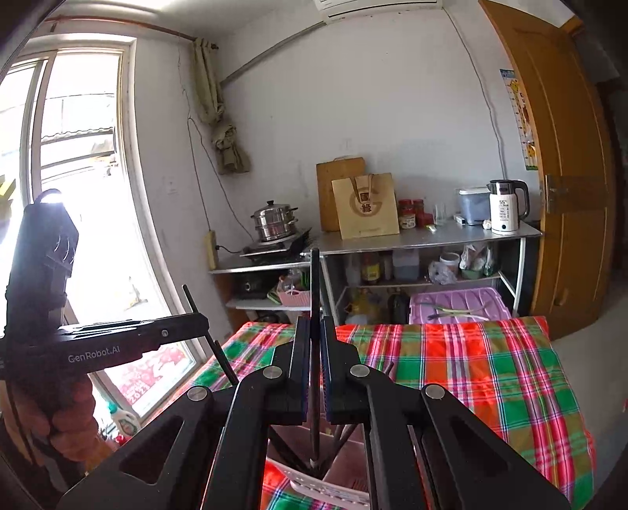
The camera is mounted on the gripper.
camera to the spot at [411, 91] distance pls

107.6 centimetres

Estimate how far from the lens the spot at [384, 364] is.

41.1 centimetres

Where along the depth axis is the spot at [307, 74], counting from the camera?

123.5 centimetres

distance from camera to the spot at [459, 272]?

124.7 centimetres

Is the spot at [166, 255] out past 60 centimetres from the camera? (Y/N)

Y

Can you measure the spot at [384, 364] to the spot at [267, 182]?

147.9 centimetres

